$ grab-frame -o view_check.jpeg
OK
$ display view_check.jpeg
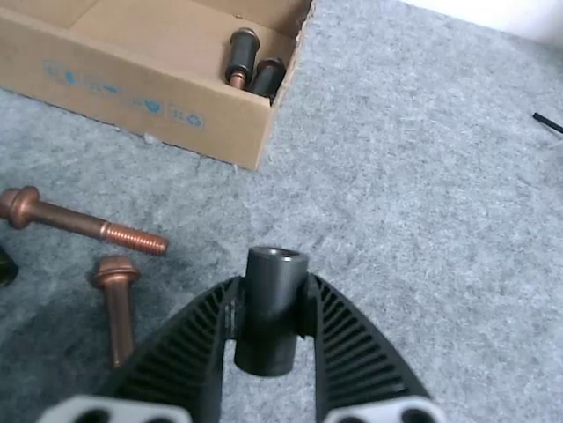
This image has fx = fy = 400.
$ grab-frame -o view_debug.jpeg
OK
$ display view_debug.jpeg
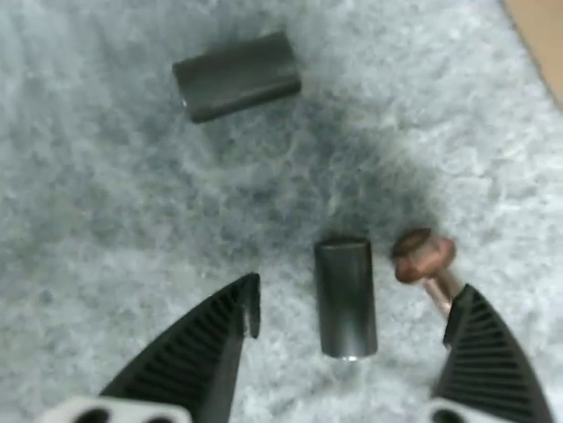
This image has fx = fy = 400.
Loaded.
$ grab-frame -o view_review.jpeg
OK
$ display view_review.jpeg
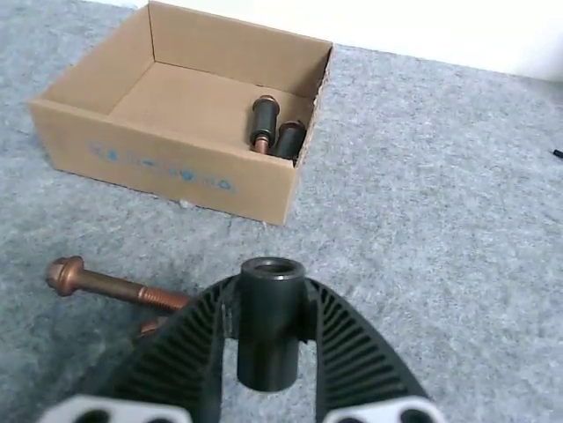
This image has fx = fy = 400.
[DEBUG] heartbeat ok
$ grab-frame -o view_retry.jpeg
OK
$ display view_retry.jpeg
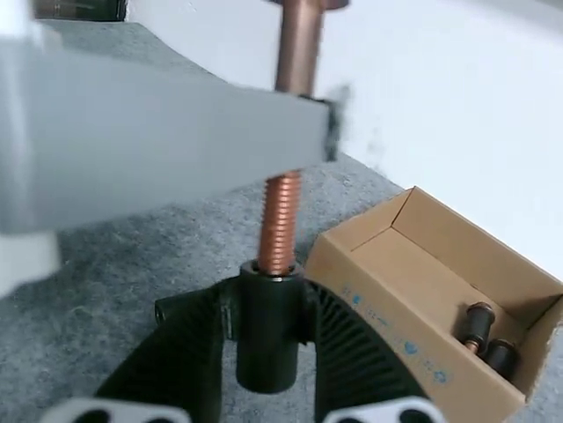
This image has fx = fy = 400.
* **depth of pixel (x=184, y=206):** 33.1 centimeters
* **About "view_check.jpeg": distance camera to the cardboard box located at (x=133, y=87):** 20.1 centimeters
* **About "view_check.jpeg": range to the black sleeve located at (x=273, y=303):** 12.0 centimeters
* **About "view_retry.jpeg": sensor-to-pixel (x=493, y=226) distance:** 44.2 centimeters
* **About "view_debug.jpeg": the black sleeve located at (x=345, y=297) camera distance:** 11.7 centimeters
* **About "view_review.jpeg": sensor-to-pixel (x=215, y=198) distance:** 23.8 centimeters
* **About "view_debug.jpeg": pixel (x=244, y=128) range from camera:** 12.7 centimeters
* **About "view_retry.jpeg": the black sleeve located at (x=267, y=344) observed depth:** 11.1 centimeters
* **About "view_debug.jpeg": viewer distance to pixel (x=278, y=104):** 12.7 centimeters
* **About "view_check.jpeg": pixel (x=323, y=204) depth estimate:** 23.0 centimeters
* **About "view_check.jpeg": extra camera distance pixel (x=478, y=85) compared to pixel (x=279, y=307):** 22.0 centimeters
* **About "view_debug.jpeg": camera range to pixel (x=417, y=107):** 13.1 centimeters
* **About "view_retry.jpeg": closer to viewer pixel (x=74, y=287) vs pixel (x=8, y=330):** pixel (x=8, y=330)
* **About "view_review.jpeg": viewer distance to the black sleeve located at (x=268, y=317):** 10.3 centimeters
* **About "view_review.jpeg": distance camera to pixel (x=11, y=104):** 28.8 centimeters
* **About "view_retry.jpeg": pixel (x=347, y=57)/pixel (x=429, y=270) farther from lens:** pixel (x=347, y=57)
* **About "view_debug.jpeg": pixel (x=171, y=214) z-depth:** 12.6 centimeters
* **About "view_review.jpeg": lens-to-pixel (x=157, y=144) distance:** 21.6 centimeters
